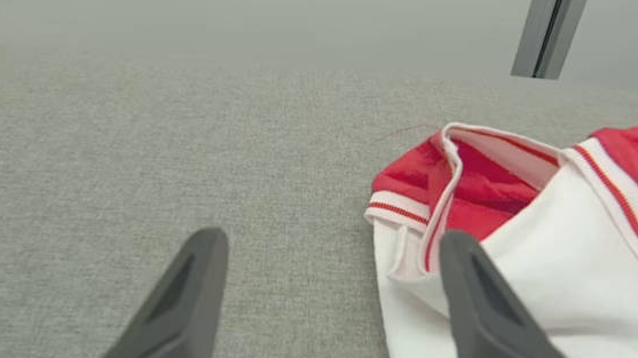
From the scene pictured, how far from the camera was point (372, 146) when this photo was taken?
0.990ft

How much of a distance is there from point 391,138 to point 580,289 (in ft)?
0.539

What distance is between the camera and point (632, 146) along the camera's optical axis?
0.192 meters

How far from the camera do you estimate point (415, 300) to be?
0.616 ft

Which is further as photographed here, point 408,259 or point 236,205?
point 236,205

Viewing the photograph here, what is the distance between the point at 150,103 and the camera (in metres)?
0.339

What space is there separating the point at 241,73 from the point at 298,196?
6.21 inches

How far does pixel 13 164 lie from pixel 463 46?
569 mm

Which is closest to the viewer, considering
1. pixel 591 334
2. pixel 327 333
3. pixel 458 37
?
pixel 591 334

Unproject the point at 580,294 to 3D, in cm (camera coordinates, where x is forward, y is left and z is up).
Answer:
(15.9, -7.7, -3.4)

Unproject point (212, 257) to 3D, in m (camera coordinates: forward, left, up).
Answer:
(0.095, 0.018, -0.013)

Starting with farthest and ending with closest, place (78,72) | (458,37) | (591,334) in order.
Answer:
(458,37) → (78,72) → (591,334)

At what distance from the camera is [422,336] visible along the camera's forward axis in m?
0.176

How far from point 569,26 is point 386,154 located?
518 mm

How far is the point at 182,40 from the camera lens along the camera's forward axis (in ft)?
2.409

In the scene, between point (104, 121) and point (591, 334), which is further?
point (104, 121)

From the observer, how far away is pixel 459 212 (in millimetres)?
223

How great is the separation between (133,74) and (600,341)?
1.061ft

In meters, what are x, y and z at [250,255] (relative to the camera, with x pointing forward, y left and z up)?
(0.224, 0.027, -0.031)

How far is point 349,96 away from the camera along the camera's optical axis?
0.362 m

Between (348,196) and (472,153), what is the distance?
2.44 inches

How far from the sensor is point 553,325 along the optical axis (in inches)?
6.23
